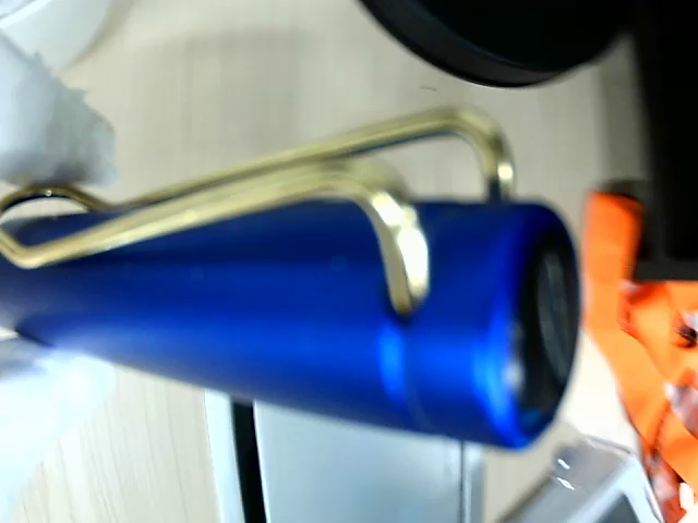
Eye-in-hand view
Input: depth from camera for the spot at pixel 216,425
Tell me briefly.
Output: Around 233 millimetres.
Input: depth of the spot at pixel 611,442
Tell me briefly.
Output: I'd estimate 322 millimetres.
Input: Which is farther away in this picture, the spot at pixel 358,465 or the spot at pixel 675,441? Tell me briefly.
Output: The spot at pixel 675,441 sits farther back.
Input: Tell me the distance from the viewpoint to the spot at pixel 329,64. Tell me briefly.
Output: Around 245 millimetres.
Input: What distance separates the spot at pixel 443,495 from the camera? Tell me briefly.
Output: About 272 millimetres from the camera.
Input: Give me the range from the camera to the spot at pixel 373,477. Tell me briefly.
Output: The camera is 258 millimetres from the spot at pixel 373,477.
